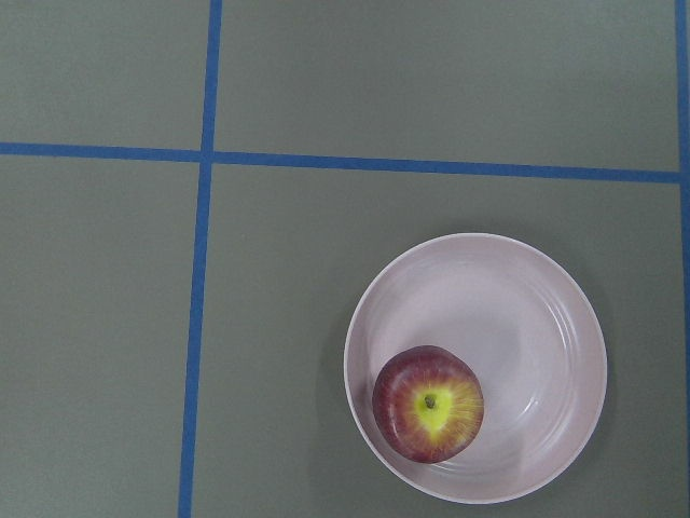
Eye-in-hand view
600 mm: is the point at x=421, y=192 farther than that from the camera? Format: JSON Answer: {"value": false}
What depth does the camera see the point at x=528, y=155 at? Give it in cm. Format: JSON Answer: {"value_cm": 41.9}
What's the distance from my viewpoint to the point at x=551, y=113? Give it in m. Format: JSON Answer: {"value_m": 0.422}
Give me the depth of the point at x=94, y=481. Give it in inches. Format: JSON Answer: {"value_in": 15.3}
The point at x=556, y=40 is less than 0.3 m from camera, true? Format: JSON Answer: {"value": false}
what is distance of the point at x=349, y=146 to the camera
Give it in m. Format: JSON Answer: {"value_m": 0.416}
